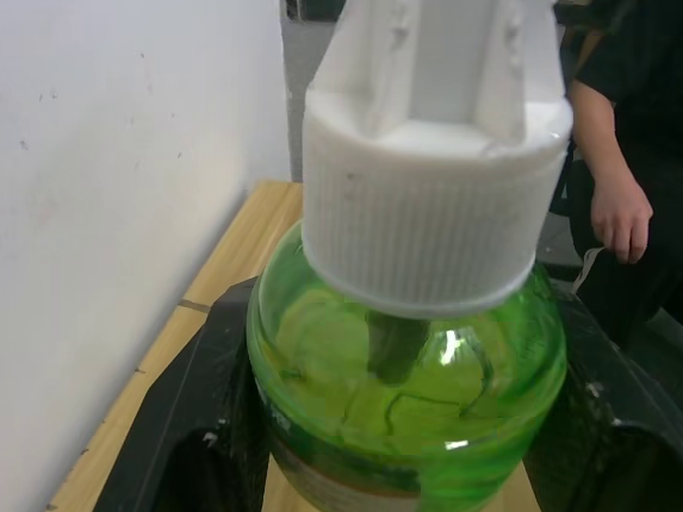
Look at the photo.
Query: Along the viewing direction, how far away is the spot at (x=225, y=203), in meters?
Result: 0.51 meters
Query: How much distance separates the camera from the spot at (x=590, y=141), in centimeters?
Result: 76 centimeters
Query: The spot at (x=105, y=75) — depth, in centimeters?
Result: 30 centimeters
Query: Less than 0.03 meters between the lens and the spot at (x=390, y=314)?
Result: no
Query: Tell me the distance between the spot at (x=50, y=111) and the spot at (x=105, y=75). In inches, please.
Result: 2 inches
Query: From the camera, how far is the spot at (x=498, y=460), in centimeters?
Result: 6 centimeters
